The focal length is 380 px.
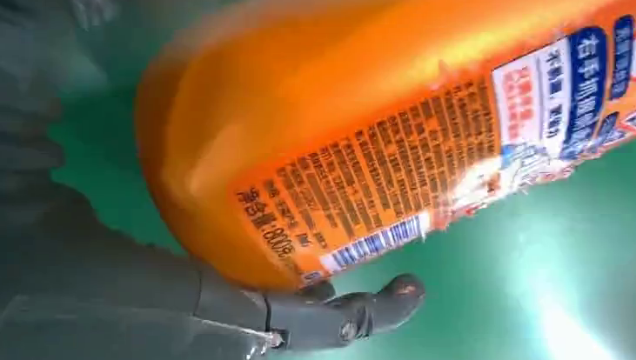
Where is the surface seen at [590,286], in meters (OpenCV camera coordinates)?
(0.244, 0.095, 0.329)

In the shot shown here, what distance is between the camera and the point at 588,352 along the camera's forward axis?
0.462m

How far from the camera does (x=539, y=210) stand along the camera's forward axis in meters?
0.233

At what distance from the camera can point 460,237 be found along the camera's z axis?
0.785ft

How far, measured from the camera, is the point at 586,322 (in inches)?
15.31

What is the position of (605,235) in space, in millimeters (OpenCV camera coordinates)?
(211, 41, 270)

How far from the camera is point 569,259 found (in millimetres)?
286

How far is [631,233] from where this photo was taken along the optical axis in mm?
276

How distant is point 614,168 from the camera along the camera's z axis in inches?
8.55

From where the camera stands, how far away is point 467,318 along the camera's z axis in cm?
32.5

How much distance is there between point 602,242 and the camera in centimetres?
27.6
